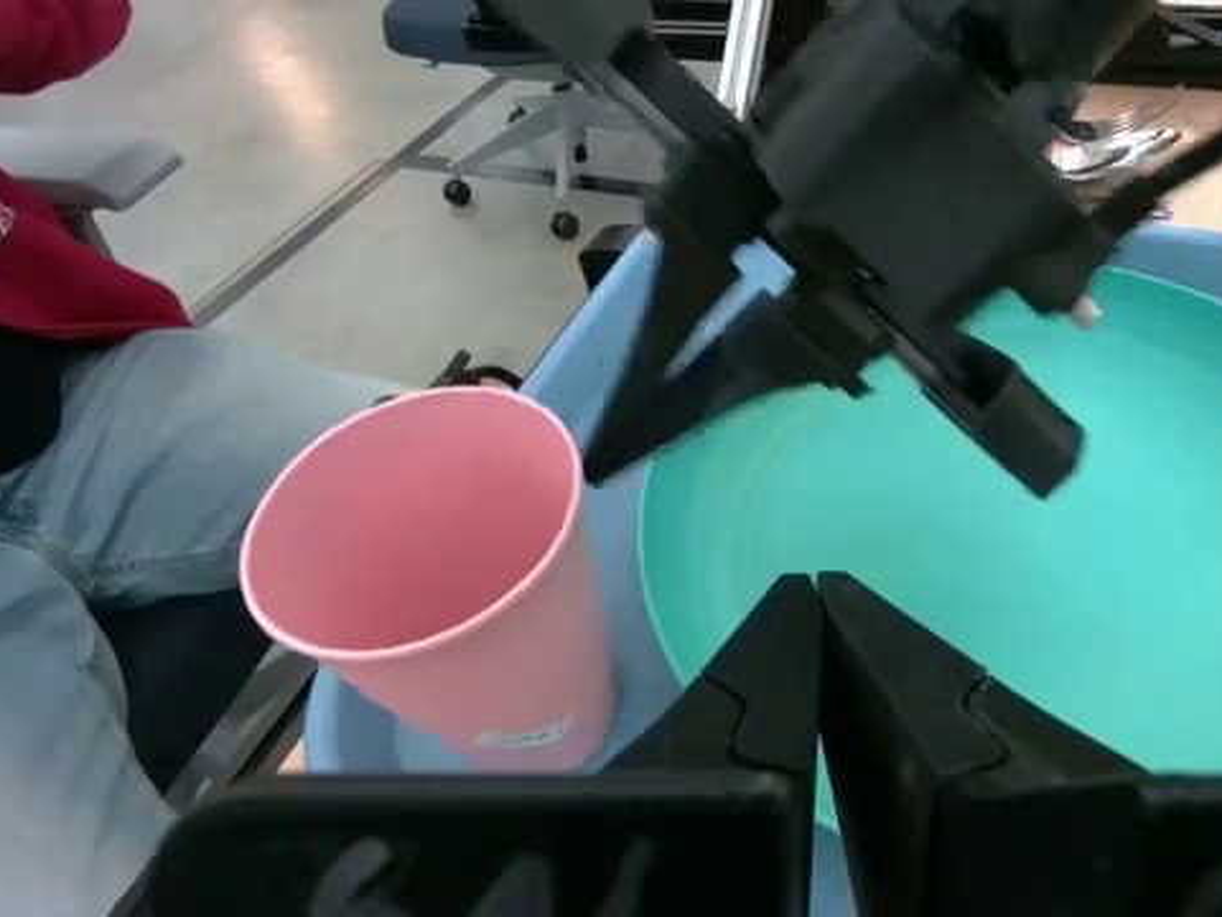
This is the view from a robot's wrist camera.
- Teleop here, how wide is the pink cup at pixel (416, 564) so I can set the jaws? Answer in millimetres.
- 75 millimetres
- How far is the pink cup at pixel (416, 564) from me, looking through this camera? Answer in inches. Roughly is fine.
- 9 inches
